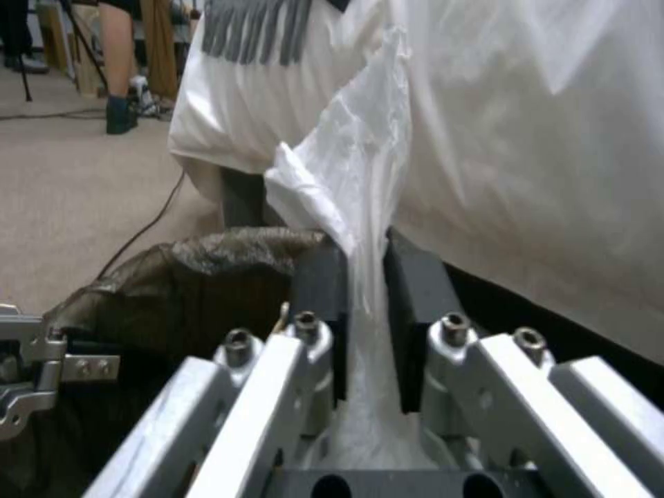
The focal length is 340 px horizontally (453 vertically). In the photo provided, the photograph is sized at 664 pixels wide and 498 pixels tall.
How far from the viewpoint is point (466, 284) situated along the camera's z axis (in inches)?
15.30

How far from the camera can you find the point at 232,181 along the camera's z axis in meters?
0.762

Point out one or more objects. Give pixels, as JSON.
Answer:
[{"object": "tissue", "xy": [359, 207]}]
